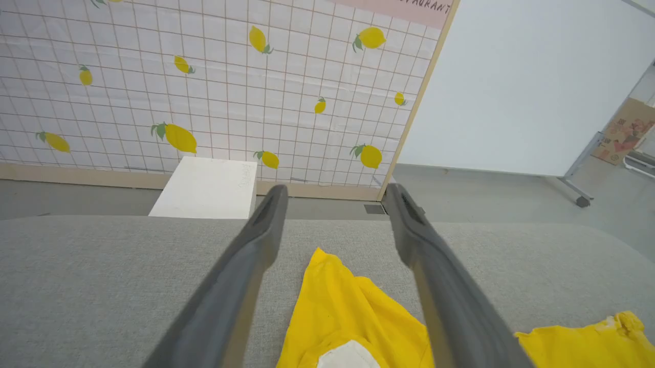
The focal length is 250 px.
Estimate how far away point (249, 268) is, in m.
0.072
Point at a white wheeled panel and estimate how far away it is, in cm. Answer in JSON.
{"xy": [511, 86], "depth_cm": 98.0}
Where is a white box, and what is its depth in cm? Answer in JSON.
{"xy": [207, 189], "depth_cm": 66.3}
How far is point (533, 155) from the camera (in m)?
1.232
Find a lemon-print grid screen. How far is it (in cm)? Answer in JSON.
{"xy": [204, 76], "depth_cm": 62.8}
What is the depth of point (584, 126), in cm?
116.5
